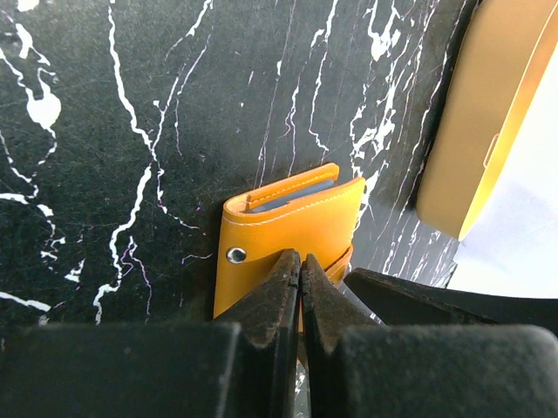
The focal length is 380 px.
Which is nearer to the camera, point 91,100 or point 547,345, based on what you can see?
point 547,345

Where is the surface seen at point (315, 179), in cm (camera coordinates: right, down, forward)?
(1.6, -1.2, 16.1)

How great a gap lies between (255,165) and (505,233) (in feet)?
2.153

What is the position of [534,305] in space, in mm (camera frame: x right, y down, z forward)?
(102, 38, 142)

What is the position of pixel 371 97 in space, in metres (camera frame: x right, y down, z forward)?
(0.044, -0.053, 0.176)

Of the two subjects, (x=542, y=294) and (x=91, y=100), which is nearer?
(x=91, y=100)

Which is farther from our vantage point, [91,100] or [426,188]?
[426,188]

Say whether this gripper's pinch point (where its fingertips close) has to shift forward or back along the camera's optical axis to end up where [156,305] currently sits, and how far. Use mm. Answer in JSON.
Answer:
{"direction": "back", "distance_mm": 24}

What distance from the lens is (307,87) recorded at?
0.137 metres

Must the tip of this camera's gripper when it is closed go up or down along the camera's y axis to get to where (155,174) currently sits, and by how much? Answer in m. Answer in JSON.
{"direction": "up", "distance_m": 0.028}

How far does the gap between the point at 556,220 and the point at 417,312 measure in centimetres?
57.5

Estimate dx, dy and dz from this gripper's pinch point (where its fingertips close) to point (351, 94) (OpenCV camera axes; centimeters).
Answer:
(2.4, -6.9, 1.2)

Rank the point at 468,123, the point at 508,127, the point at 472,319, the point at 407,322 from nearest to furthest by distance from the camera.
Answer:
the point at 472,319 → the point at 407,322 → the point at 468,123 → the point at 508,127

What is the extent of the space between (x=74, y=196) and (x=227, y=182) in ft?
0.158

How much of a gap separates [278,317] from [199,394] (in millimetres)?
53

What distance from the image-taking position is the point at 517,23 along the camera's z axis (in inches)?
8.08

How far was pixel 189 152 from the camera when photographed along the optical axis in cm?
10.9

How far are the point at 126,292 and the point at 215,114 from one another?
58 millimetres

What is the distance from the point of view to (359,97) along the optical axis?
16.7cm

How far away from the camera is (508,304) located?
147 millimetres

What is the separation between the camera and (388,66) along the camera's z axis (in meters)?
0.176

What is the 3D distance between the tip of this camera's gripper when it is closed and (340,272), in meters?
0.045

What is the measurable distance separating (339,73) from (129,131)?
89mm

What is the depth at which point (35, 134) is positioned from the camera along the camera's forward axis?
0.077 meters

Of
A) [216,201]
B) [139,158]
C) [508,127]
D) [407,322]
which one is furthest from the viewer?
[508,127]

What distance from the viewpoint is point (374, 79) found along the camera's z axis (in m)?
0.171

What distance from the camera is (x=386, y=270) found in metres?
0.337
